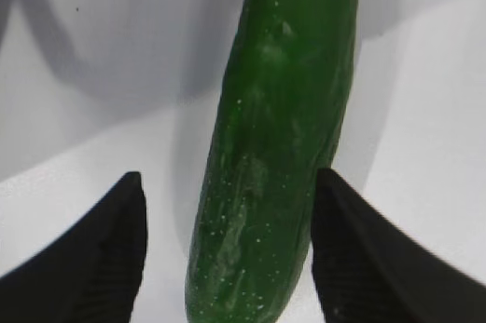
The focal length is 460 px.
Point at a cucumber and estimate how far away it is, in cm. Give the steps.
Pixel: (286, 85)
Opposite edges: (219, 110), (338, 138)
Size in pixels = sqrt((338 - 219)^2 + (138 - 110)^2) = 122 px
Real size: about 4.0 cm
Distance = focal length * real size / size in pixels = 460 * 4.0 / 122 = 15.1 cm
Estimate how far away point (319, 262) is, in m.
0.107
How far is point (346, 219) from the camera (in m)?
0.091
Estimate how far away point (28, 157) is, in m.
0.232
